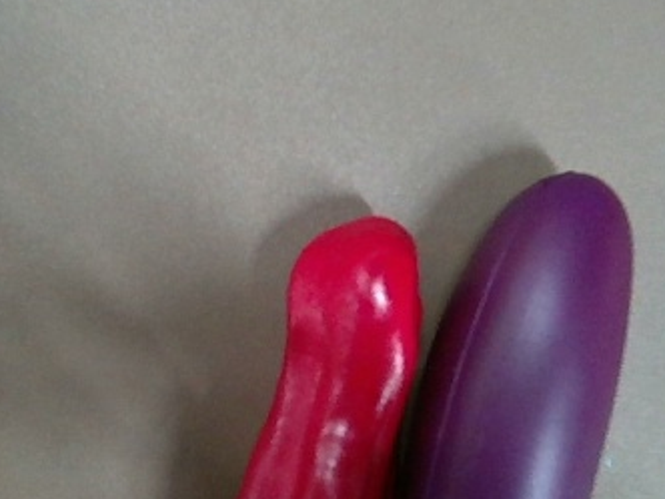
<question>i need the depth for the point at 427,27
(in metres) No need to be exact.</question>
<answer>~0.17m</answer>
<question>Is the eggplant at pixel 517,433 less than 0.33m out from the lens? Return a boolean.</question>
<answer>True</answer>
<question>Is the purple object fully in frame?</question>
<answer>No, its lower end is cut off by the bottom edge of the photo.</answer>
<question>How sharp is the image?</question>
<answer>Slightly soft and grainy</answer>
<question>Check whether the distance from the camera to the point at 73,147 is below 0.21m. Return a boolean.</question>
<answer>True</answer>
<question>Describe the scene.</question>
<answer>A shiny red object resembling a chili pepper lies beside a smooth purple object resembling an eggplant on a plain grey-beige surface. Both extend past the bottom edge of the photo, and soft shadows fall to their left.</answer>
